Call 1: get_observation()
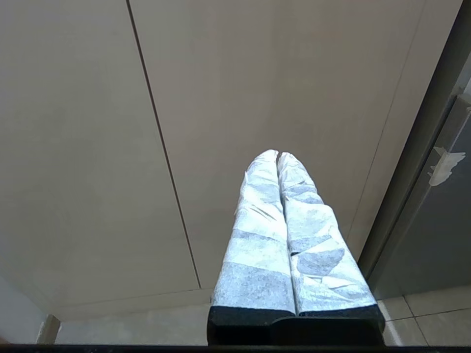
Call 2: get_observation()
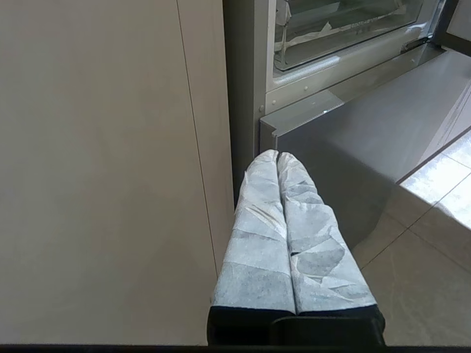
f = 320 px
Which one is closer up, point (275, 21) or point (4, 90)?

point (4, 90)

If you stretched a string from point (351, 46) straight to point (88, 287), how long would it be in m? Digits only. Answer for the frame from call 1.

0.948

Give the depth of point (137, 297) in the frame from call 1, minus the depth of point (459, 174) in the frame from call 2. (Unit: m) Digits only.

-0.499

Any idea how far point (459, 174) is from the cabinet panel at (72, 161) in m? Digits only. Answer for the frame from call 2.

1.731

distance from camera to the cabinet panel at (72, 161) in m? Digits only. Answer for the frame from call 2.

0.402

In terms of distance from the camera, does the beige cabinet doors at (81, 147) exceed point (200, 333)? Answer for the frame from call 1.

nope

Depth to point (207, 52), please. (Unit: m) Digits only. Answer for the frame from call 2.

0.428

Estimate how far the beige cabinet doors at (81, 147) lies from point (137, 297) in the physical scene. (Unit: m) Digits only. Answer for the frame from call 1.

0.604

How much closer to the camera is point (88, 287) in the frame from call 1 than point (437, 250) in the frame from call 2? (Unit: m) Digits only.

0.292

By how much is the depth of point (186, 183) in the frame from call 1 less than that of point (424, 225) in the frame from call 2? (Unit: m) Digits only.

0.632

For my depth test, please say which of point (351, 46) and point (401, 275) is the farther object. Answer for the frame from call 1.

point (401, 275)

